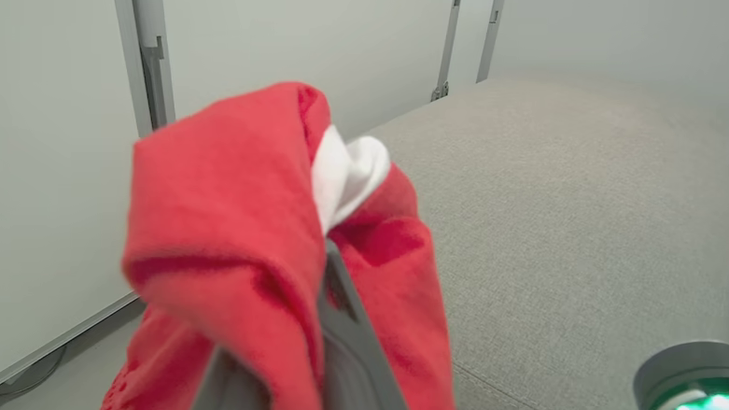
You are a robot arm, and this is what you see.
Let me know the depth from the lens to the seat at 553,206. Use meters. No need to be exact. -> The seat at 553,206 sits 0.56 meters from the camera.
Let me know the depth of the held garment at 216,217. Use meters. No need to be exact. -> The held garment at 216,217 sits 0.07 meters from the camera.
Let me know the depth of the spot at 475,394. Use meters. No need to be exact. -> The spot at 475,394 sits 0.38 meters from the camera.
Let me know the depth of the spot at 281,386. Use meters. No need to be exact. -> The spot at 281,386 sits 0.06 meters from the camera.
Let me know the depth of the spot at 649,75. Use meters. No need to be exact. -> The spot at 649,75 sits 1.29 meters from the camera.
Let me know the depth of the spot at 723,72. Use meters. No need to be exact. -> The spot at 723,72 sits 1.20 meters from the camera.
